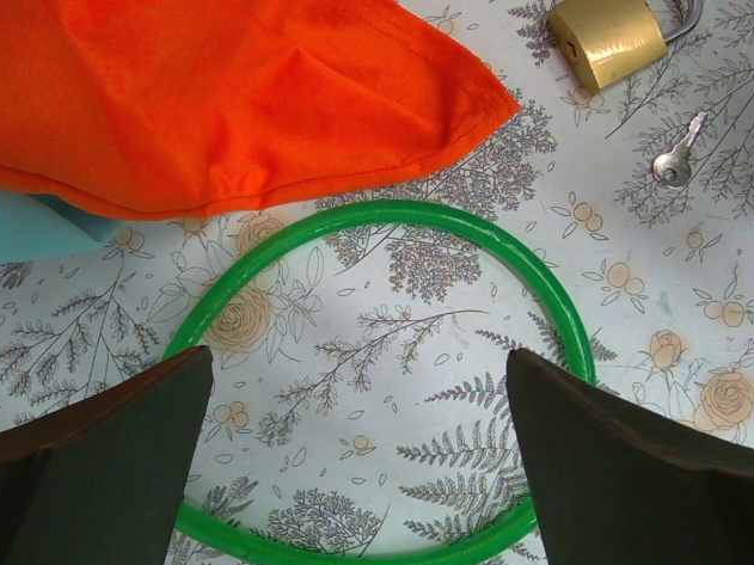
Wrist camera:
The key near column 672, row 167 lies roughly 210 millimeters from the fingertips.
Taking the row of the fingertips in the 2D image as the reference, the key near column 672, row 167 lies above it.
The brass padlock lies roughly 209 millimeters from the fingertips.
